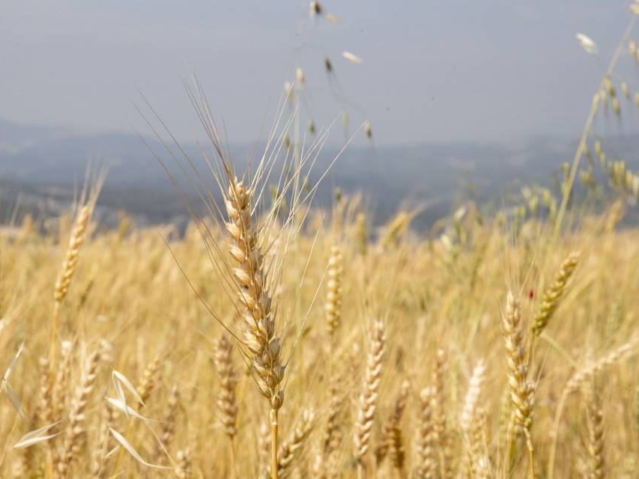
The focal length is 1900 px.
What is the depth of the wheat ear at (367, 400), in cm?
114.8
